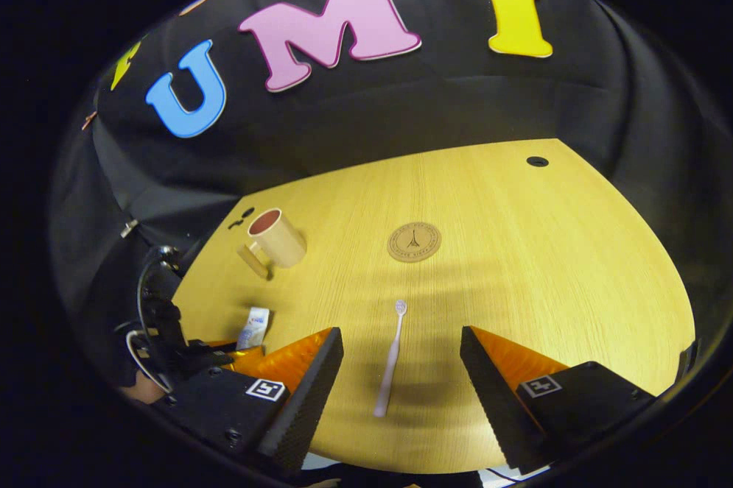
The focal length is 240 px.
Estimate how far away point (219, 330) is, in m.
0.320
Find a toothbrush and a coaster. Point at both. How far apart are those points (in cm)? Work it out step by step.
Toothbrush: pixel (391, 359), depth ≈ 24.4 cm
Coaster: pixel (413, 241), depth ≈ 39.0 cm
Offset across the image ≈ 15.8 cm
Depth offset = 39.0 - 24.4 = 14.6 cm
Total distance = √(offset across the image² + depth offset²) = √(15.8² + 14.6²) = 21.5 cm
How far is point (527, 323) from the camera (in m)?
0.234
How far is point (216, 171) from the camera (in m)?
0.599
